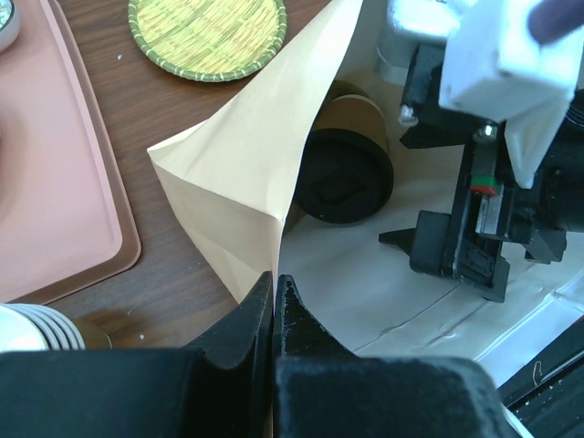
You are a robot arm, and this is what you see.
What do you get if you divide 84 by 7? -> It's 12.
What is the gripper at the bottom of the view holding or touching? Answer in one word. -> Bag
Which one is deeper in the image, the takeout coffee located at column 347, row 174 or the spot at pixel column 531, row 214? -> the takeout coffee located at column 347, row 174
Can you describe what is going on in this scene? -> Dark gripper jaws at the bottom of the view are at the edge of an open paper bag, with a brown and black cup-like item inside it. A second robotic gripper reaches in from the right. Around the bag on a brown wooden surface are a pink tray, a round green woven mat and a stack of white round items.
